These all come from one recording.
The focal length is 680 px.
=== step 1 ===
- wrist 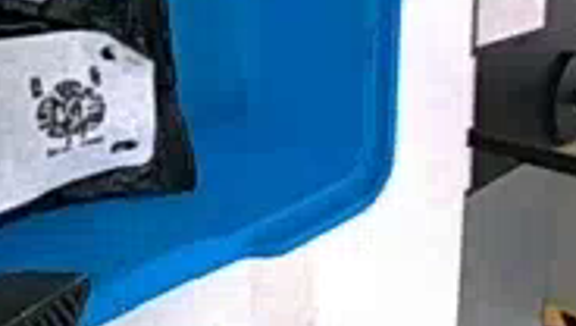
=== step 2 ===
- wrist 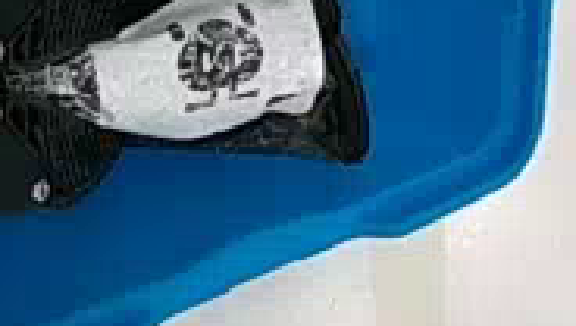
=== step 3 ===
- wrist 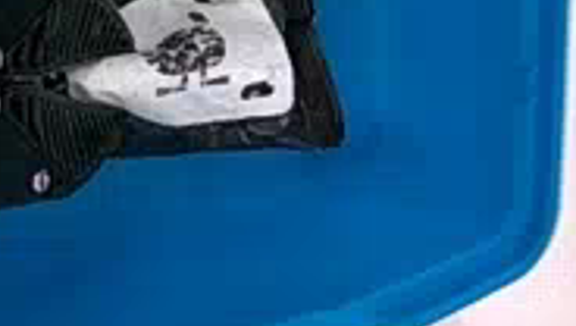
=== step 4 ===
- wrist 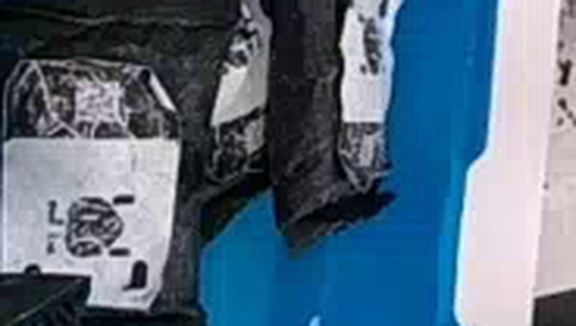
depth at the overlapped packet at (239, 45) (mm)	269
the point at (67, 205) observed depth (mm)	236
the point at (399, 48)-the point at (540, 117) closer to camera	point at (399, 48)
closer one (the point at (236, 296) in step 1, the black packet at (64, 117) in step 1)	black packet at (64, 117) in step 1
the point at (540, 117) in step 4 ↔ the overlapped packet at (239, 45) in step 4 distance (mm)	284
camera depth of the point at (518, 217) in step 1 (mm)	2319
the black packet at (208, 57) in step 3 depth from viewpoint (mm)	187
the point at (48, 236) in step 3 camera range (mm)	232
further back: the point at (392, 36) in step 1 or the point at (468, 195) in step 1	point at (468, 195) in step 1
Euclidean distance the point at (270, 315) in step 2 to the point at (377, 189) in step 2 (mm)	107
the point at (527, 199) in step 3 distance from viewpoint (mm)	244
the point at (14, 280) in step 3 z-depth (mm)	219
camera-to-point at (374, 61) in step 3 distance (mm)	274
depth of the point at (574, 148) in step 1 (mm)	2370
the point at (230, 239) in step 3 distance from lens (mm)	244
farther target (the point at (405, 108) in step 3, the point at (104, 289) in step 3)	point at (405, 108) in step 3
